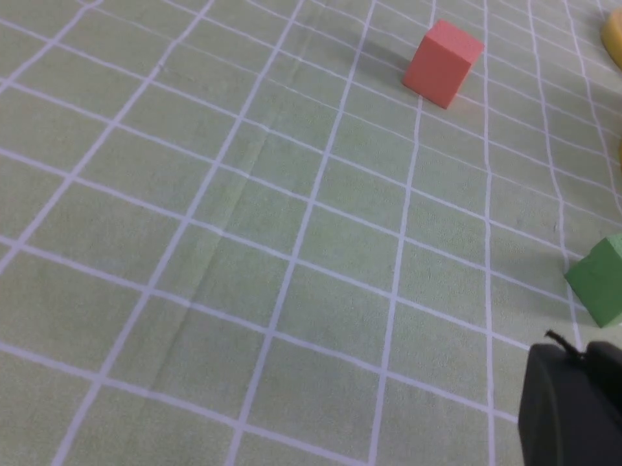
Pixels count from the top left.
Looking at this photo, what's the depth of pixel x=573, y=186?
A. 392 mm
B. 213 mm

A

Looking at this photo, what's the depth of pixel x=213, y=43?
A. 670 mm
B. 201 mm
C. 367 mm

C

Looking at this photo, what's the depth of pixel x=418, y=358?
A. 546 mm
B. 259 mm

B

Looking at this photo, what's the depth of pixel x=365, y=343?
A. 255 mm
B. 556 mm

A

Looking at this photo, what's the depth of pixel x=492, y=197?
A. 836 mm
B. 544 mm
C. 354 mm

C

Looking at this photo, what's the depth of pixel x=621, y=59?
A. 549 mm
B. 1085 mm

A

